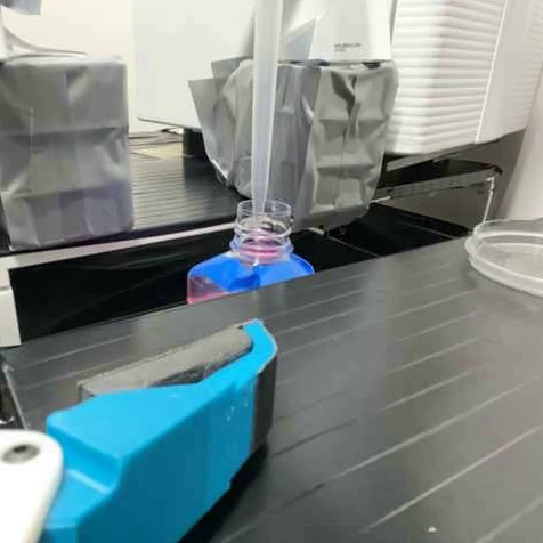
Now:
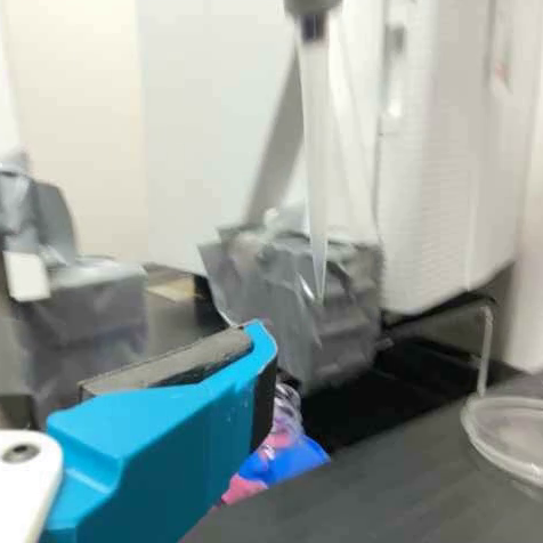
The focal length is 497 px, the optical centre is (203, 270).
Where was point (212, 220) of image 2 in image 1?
[207, 60]
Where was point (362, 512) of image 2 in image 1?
[351, 310]
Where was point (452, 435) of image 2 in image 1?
[451, 260]
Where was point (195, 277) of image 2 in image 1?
[185, 135]
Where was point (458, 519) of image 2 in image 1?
[454, 319]
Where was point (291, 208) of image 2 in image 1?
[296, 30]
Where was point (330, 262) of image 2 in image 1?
[336, 79]
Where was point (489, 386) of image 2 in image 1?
hidden
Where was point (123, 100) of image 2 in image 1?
out of view
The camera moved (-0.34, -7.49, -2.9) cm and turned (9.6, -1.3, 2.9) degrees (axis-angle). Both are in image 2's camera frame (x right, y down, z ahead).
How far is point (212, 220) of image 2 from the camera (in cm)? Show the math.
Same point in image 1: (207, 60)
Lens distortion: small
Without the rotation = (207, 60) rotated by (-9.6, 1.3, -2.9) degrees = (210, 152)
Shift in y = 152 - 220 = -68 px
Pixels from centre = 152 - 270 = -118 px
Depth = (focal length * move down - pixels from centre * move ahead) / shift = (497 * (-7.49) - (-118) * (-2.9)) / (-68) = (-3722.53 - 342.2) / (-68) = -4064.73 / (-68) = 59.8 cm
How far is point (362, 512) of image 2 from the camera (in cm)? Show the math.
Same point in image 1: (351, 310)
Lens distortion: small
Without the rotation = (351, 310) rotated by (-9.6, 1.3, -2.9) degrees = (372, 388)
Shift in y = 388 - 512 = -124 px
Pixels from centre = 388 - 270 = 118 px
Depth = (focal length * move down - pixels from centre * move ahead) / shift = (497 * (-7.49) - 118 * (-2.9)) / (-124) = (-3722.53 - (-342.2)) / (-124) = -3380.33 / (-124) = 27.3 cm
